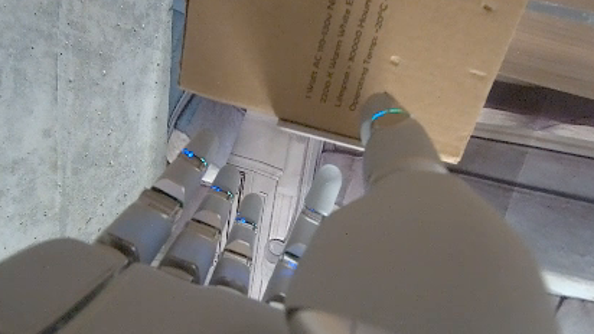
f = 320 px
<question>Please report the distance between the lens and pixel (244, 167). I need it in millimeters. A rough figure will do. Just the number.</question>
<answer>531</answer>
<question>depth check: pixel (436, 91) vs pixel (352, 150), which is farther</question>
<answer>pixel (352, 150)</answer>
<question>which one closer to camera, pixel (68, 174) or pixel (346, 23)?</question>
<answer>pixel (346, 23)</answer>
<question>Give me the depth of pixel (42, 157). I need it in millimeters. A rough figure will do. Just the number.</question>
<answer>366</answer>
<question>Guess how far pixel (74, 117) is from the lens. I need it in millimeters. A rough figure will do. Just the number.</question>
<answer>397</answer>
